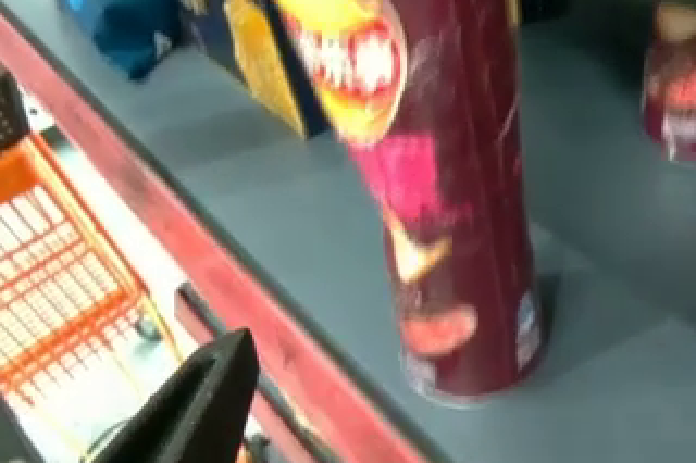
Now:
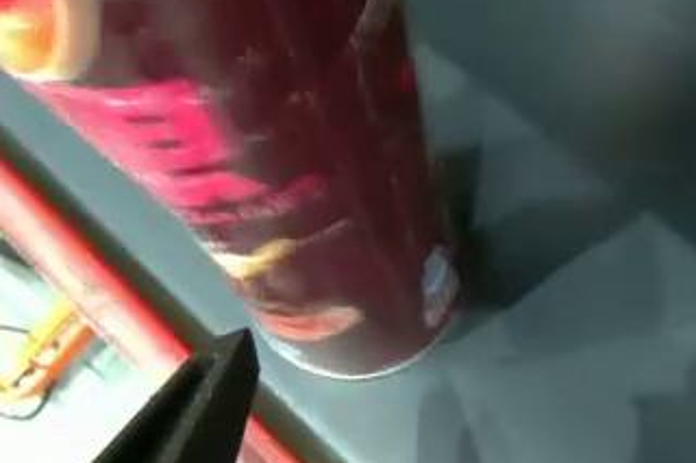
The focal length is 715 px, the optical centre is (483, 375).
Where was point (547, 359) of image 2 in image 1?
[598, 402]
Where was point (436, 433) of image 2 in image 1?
[514, 446]
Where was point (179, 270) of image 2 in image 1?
[347, 344]
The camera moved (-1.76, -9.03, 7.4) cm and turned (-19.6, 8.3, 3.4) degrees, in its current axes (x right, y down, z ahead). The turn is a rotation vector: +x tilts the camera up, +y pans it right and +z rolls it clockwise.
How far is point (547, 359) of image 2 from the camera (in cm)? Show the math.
In image 1: (598, 402)
Lens distortion: small
With the camera's turn undone = (598, 402) rotated by (19.6, -8.3, -3.4) degrees = (489, 147)
Disparity in y = 147 - 359 = -212 px
Pixels from centre = 147 - 375 = -228 px
Depth = (focal length * move down - pixels from centre * move ahead) / disparity = (715 * (-9.03) - (-228) * 7.4) / (-212) = (-6456.45 - (-1687.2)) / (-212) = -4769.25 / (-212) = 22.5 cm
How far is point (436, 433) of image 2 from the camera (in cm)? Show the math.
In image 1: (514, 446)
Lens distortion: small
With the camera's turn undone = (514, 446) rotated by (19.6, -8.3, -3.4) degrees = (405, 198)
Disparity in y = 198 - 433 = -235 px
Pixels from centre = 198 - 375 = -177 px
Depth = (focal length * move down - pixels from centre * move ahead) / disparity = (715 * (-9.03) - (-177) * 7.4) / (-235) = (-6456.45 - (-1309.8)) / (-235) = -5146.65 / (-235) = 21.9 cm
